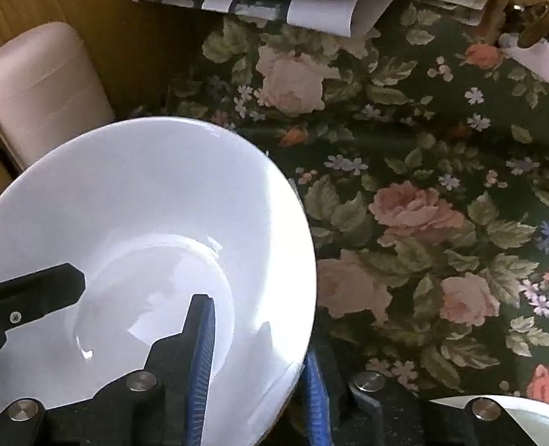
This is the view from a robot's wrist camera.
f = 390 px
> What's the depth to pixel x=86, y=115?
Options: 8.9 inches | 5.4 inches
8.9 inches
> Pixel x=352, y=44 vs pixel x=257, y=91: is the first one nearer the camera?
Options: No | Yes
Yes
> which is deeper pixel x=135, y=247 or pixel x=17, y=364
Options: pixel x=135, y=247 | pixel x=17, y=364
pixel x=135, y=247
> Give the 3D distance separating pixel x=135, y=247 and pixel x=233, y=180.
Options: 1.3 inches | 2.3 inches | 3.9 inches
2.3 inches
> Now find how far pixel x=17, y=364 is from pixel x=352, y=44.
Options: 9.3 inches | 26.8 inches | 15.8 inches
9.3 inches
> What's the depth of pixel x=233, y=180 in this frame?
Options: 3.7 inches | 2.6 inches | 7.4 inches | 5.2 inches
5.2 inches
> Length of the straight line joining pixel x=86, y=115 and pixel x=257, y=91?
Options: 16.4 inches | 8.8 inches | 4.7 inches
4.7 inches
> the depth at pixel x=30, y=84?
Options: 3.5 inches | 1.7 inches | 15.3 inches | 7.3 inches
7.3 inches
